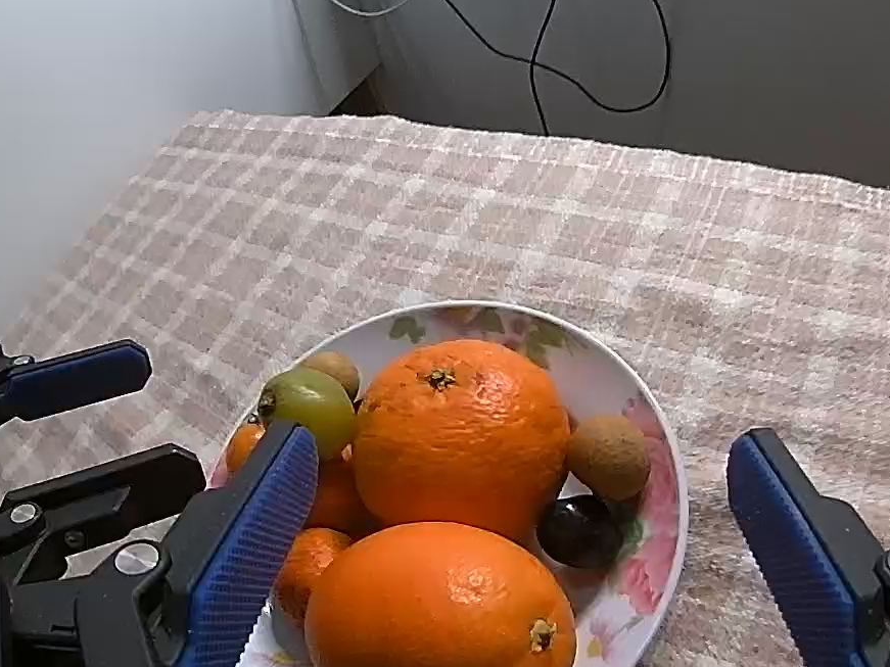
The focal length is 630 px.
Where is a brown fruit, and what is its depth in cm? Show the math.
Pixel: (606, 453)
Edges: (585, 484), (635, 427)
Apparent size = sqrt((635 - 585)^2 + (484 - 427)^2) = 76 px
Real size: about 2.3 cm
Depth = focal length * real size / apparent size = 630 * 2.3 / 76 = 19.1 cm
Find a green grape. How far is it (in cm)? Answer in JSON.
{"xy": [311, 397], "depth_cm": 20.0}
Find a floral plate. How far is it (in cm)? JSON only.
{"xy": [623, 605], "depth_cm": 16.6}
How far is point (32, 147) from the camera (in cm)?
41.5
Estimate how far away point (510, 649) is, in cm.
12.2
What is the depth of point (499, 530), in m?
0.178
